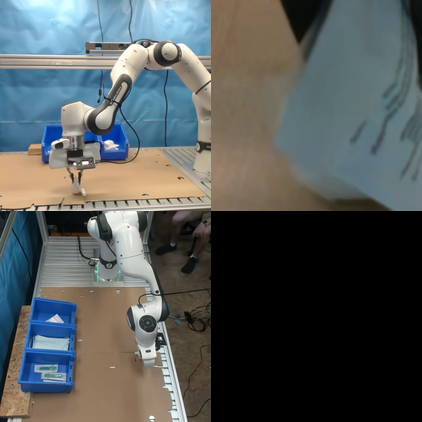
(1) What's the camera depth reading for the surface at (222, 152)?
Solution: 12.6 cm.
(2) How far apart are the surface at (279, 97) and the surface at (247, 190) in real space, point to point?
Solution: 2.8 cm.
(3) Could you estimate how far the surface at (281, 49) is from the camera?
Solution: 14.0 cm.
(4) what is distance between the surface at (317, 199) and the surface at (281, 49)
Solution: 4.8 cm.
